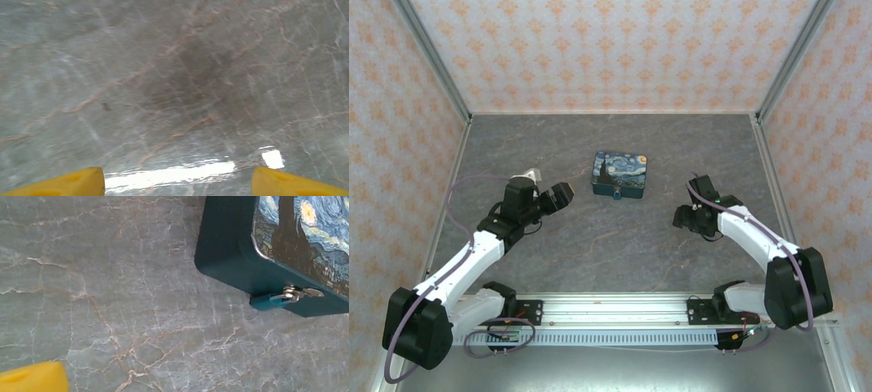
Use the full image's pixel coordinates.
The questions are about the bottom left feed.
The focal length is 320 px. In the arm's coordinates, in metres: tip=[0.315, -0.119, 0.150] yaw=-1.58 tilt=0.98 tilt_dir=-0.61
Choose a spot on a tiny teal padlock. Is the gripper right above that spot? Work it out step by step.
Tiny teal padlock: at (287, 297)
Going straight down, the gripper lands at: (68, 368)
Offset right in the picture ≈ 0.169 m
Offset up in the picture ≈ 0.059 m
Picture right, in the arm's axes = (cos(yaw), sin(yaw)) = (cos(-1.58), sin(-1.58)) = (-0.009, -1.000)
Picture up, in the arm's axes = (-sin(yaw), cos(yaw)) = (1.000, -0.009)
Move = offset right · picture right + offset up · picture up = 0.169 · (-0.009, -1.000) + 0.059 · (1.000, -0.009) = (0.057, -0.170) m
New position = tip + move = (0.315, -0.119) + (0.057, -0.170) = (0.372, -0.289) m
Distance to move = √(0.057² + (-0.170)²) = 0.179 m
Lined up (within 0.02 m)? 0.179 ≥ 0.02, so no
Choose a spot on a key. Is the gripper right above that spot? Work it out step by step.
Key: at (311, 293)
Going straight down, the gripper lands at: (68, 368)
Offset right in the picture ≈ 0.172 m
Offset up in the picture ≈ 0.060 m
Picture right, in the arm's axes = (cos(yaw), sin(yaw)) = (cos(-1.58), sin(-1.58)) = (-0.009, -1.000)
Picture up, in the arm's axes = (-sin(yaw), cos(yaw)) = (1.000, -0.009)
Move = offset right · picture right + offset up · picture up = 0.172 · (-0.009, -1.000) + 0.060 · (1.000, -0.009) = (0.058, -0.173) m
New position = tip + move = (0.315, -0.119) + (0.058, -0.173) = (0.373, -0.292) m
Distance to move = √(0.058² + (-0.173)²) = 0.182 m
Lined up (within 0.02 m)? 0.182 ≥ 0.02, so no
